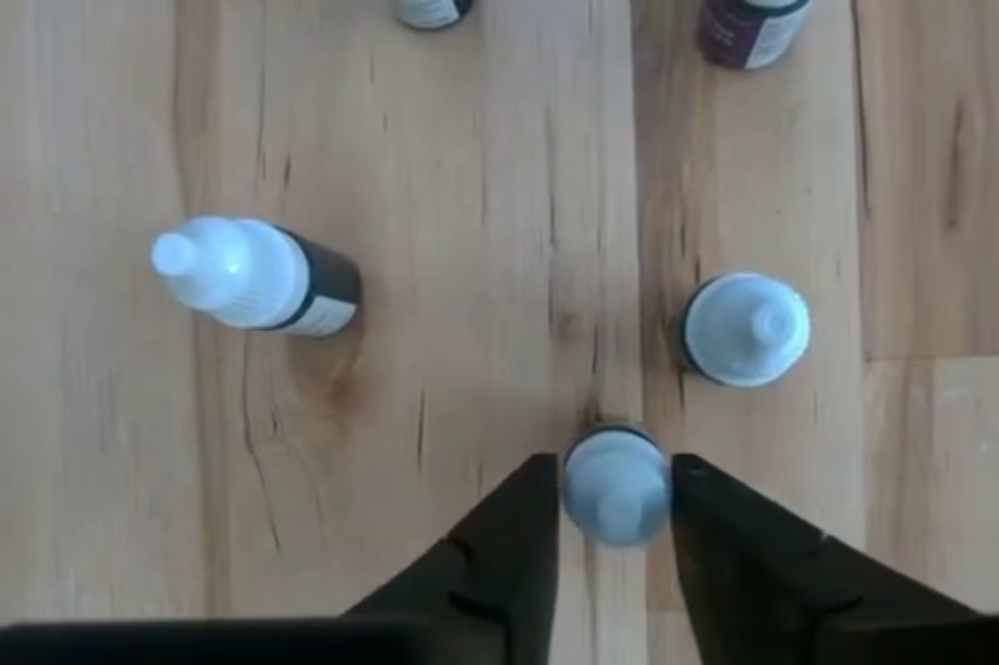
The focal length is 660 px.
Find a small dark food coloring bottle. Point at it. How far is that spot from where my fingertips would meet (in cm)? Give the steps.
Where the fingertips would meet: pixel (615, 479), depth ~ 10.9 cm
Small dark food coloring bottle: pixel (746, 31), depth ~ 11.7 cm
Forward = object depth - fingertip depth = 11.7 - 10.9 = 0.8 cm
Right of the fingertips ~ 2.4 cm
Down from the fingertips ~ -7.9 cm
Straight-line distance = sqrt(forward**2 + right**2 + down**2) = sqrt(0.8**2 + 2.4**2 + (-7.9)**2) = 8.3 cm
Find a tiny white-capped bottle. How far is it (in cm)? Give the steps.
Location: (252, 274)
Edge pixels: (250, 327), (263, 222)
Size in the image = sqrt((263 - 250)**2 + (327 - 222)**2) = 106 px
Actual size ~ 1.7 cm
Distance from the camera = focal length * actual size / size in the image = 660 * 1.7 / 106 = 10.6 cm
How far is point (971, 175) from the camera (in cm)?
13.1
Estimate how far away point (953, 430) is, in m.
0.130
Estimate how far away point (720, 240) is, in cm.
13.4
